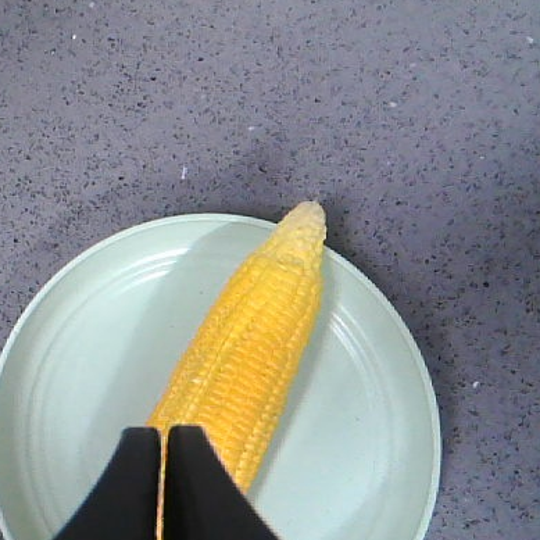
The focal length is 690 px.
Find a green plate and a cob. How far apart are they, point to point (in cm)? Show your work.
Green plate: pixel (68, 396), depth ≈ 31.8 cm
Cob: pixel (256, 336), depth ≈ 28.0 cm
Offset across the image ≈ 8.7 cm
Depth offset = 31.8 − 28.0 = 3.8 cm
Distance = √(offset across the image² + depth offset²) = √(8.7² + 3.8²) = 9.5 cm
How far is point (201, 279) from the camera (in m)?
0.330
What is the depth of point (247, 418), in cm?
27.5
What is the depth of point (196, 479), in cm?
9.6
